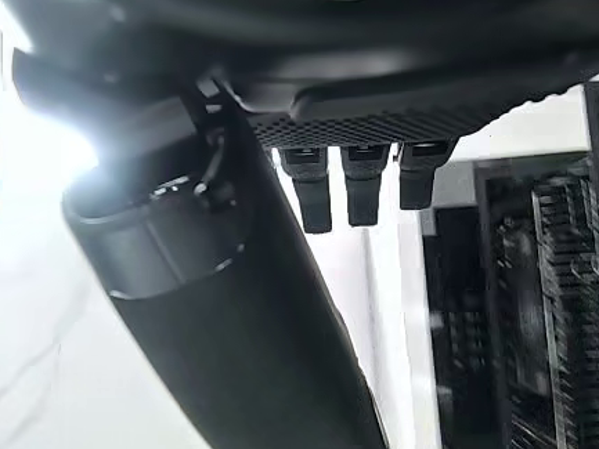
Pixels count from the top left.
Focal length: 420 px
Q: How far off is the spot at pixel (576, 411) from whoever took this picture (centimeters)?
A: 61.5
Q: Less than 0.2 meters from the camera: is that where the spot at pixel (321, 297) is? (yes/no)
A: yes
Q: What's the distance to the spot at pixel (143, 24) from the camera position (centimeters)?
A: 4.8
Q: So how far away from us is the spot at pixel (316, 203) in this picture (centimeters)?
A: 16.4
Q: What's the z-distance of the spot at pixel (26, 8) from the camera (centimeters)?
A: 4.8
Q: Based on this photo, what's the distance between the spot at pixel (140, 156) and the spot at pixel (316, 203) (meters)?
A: 0.110
